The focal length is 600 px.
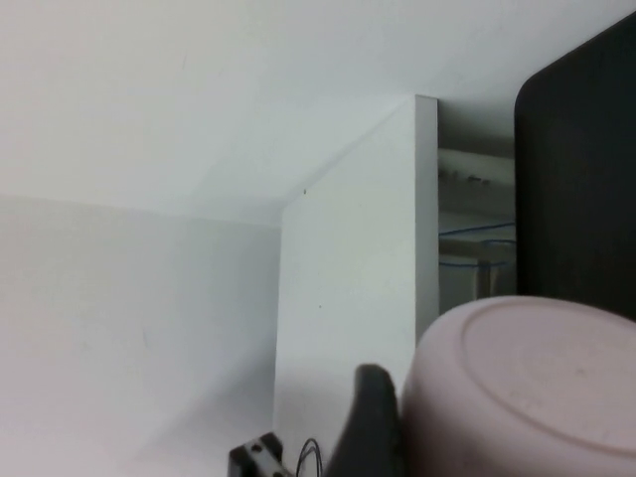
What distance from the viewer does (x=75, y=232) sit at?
0.986 meters

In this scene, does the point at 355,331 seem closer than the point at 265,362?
Yes

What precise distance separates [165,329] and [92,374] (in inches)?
5.14

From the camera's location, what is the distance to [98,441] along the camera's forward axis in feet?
3.100

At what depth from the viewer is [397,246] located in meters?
0.716

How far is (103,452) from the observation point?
3.100ft

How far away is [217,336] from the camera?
3.431 ft

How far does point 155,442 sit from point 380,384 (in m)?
0.959

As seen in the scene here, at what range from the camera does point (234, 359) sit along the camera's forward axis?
3.453 feet

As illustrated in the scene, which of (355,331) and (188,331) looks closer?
(355,331)

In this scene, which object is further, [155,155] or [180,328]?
[180,328]

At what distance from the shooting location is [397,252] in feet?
2.346

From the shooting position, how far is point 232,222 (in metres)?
1.098

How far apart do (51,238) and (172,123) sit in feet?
1.316

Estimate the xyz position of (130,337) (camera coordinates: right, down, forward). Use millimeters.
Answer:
(-294, 151, 990)

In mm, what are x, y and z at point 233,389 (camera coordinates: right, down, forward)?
(-133, 250, 1044)

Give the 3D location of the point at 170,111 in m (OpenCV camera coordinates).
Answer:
(-0.153, -0.147, 0.660)

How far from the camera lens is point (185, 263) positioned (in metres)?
1.051

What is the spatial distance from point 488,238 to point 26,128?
582 mm

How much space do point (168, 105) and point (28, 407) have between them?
554mm

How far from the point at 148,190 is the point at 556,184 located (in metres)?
0.598
